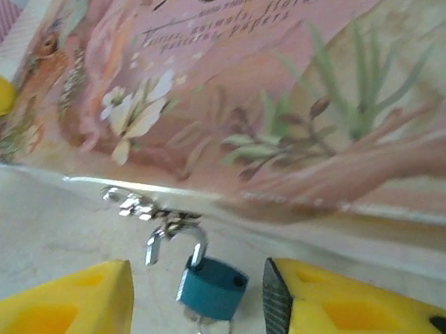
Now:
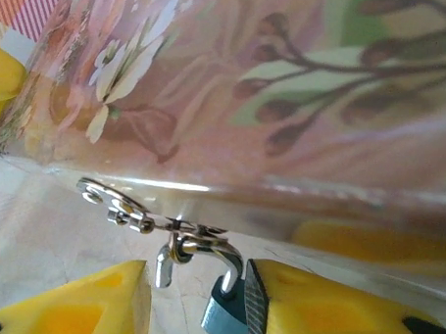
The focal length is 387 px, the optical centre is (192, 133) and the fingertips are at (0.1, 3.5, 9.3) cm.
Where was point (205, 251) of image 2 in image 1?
[183, 231]
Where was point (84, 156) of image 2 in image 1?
[114, 173]
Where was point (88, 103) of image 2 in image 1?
[106, 134]
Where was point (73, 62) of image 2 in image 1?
[76, 95]
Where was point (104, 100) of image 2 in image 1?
[122, 135]
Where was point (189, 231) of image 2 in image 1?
[173, 218]
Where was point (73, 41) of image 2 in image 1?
[70, 75]
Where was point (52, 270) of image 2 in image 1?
[16, 263]
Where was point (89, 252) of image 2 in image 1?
[56, 243]
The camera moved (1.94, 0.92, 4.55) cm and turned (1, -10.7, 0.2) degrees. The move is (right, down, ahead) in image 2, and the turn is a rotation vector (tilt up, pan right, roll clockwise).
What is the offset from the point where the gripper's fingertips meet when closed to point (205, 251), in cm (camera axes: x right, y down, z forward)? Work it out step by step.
Match in image 1: (183, 231)
Lens distortion: small
With the camera's turn undone = (183, 231) rotated by (-1, 10.7, -0.2) degrees = (256, 240)
Parallax in x = 256 - 205 = 51 px
Pixels from centre = 256 - 192 = 64 px
Depth = (focal length * move right - pixels from centre * move ahead) / parallax = (387 * 1.94 - 64 * 4.55) / 51 = (750.78 - 291.2) / 51 = 459.58 / 51 = 9.0 cm
Right of the camera = (x - centre x) * depth / focal length = (205 - 192) * 9.0 / 387 = 0.3 cm
Down from the camera = (y - centre y) * depth / focal length = (251 - 133) * 9.0 / 387 = 2.7 cm
From the fingertips = (right, down, depth) - fingertips = (0.3, 2.7, 9.0) - (0.1, 3.5, 9.3) = (0.2, -0.8, -0.3) cm
Is that point where the fingertips would close? yes
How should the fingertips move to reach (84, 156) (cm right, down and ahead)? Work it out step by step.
Match in image 1: (114, 173)
Lens distortion: small
With the camera's turn undone = (114, 173) rotated by (-1, 10.7, -0.2) degrees = (187, 179)
Parallax in x = 187 - 84 = 103 px
Pixels from centre = 187 - 192 = -5 px
Depth = (focal length * move right - pixels from centre * move ahead) / parallax = (387 * 1.94 - (-5) * 4.55) / 103 = (750.78 - (-22.75)) / 103 = 773.53 / 103 = 7.5 cm
Right of the camera = (x - centre x) * depth / focal length = (84 - 192) * 7.5 / 387 = -2.1 cm
Down from the camera = (y - centre y) * depth / focal length = (156 - 133) * 7.5 / 387 = 0.4 cm
From the fingertips = (right, down, depth) - fingertips = (-2.1, 0.4, 7.5) - (0.1, 3.5, 9.3) = (-2.2, -3.1, -1.8) cm
Is that point where the fingertips would close? no
